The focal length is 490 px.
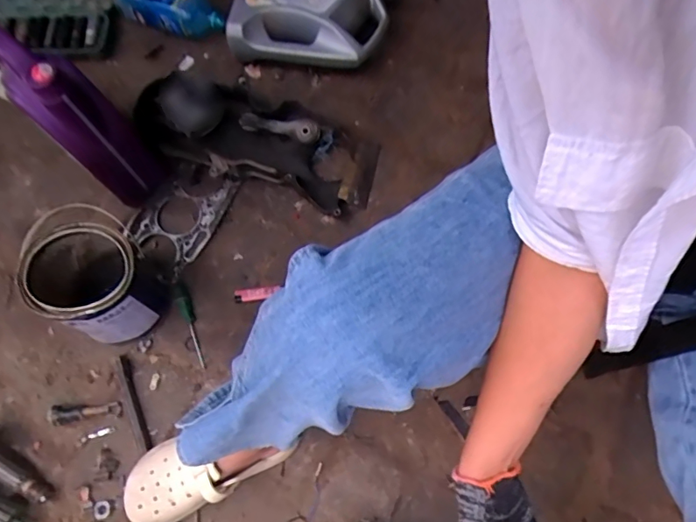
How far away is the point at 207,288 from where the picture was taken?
794mm

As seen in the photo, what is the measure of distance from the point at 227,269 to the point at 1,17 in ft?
2.180

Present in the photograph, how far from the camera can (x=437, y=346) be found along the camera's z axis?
363mm

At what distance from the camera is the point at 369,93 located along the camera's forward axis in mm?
917

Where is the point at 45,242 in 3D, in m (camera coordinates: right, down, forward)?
(-0.418, -0.026, 0.672)

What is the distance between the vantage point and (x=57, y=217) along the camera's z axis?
666 millimetres

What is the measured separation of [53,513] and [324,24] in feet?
2.950

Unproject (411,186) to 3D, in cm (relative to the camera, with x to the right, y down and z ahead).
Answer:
(11.3, -13.2, 86.0)

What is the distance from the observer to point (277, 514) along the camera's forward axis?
0.697 m

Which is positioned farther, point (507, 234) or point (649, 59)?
point (507, 234)

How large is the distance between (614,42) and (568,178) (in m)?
0.080

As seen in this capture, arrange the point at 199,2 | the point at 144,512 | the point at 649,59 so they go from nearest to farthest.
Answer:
the point at 649,59 → the point at 144,512 → the point at 199,2

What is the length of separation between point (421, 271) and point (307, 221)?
1.644 ft

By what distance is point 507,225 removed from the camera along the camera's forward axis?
0.398m

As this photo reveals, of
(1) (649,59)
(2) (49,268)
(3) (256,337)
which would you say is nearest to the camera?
(1) (649,59)

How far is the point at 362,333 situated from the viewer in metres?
0.327

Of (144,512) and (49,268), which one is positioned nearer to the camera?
(144,512)

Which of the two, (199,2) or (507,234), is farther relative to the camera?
(199,2)

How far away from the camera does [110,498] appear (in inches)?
27.33

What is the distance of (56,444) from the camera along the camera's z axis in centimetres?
71.9

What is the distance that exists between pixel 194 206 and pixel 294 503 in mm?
496

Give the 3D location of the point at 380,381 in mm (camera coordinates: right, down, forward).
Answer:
(23, 84, 341)

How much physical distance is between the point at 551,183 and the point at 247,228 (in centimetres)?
61.2
